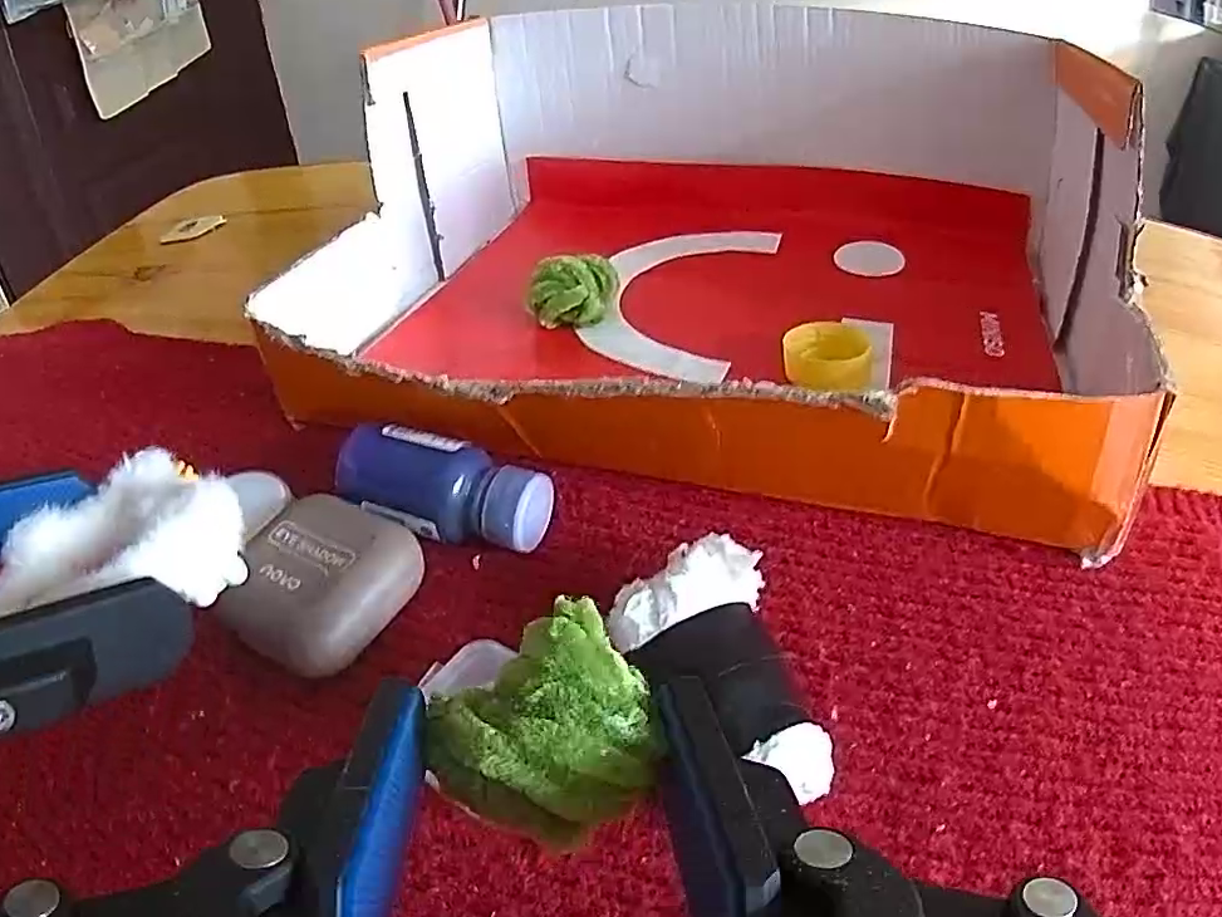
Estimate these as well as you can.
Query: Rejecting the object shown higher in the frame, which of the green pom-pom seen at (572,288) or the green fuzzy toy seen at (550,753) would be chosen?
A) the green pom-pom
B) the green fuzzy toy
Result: B) the green fuzzy toy
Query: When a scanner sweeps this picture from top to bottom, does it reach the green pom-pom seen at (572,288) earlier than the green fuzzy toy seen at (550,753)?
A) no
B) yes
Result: B) yes
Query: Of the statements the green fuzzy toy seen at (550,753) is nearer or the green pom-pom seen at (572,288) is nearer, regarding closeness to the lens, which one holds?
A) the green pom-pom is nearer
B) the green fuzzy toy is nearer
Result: B) the green fuzzy toy is nearer
